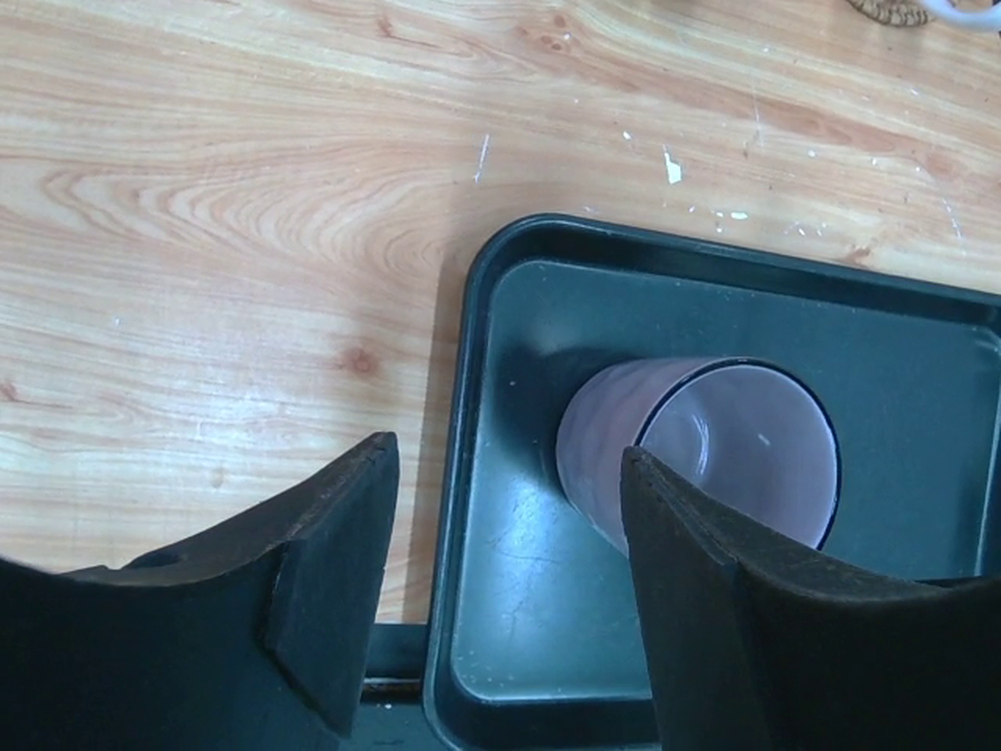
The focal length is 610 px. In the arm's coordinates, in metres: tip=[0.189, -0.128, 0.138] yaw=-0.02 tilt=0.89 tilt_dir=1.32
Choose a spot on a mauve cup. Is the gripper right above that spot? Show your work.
Mauve cup: at (731, 423)
Going straight down, the gripper lands at: (433, 418)
Offset right in the image ≈ 0.125 m
Offset up in the image ≈ 0.001 m
Image right, in the arm's axes = (cos(yaw), sin(yaw)) = (cos(-0.02), sin(-0.02)) = (1.000, -0.020)
Image up, in the arm's axes = (-sin(yaw), cos(yaw)) = (0.020, 1.000)
Move = offset right × image right + offset up × image up = 0.125 × (1.000, -0.020) + 0.001 × (0.020, 1.000) = (0.125, -0.002) m
New position = tip + move = (0.189, -0.128) + (0.125, -0.002) = (0.314, -0.130) m
Length of the move = √(0.125² + (-0.002)²) = 0.125 m
Lined up (within 0.02 m)? 0.125 ≥ 0.02, so no
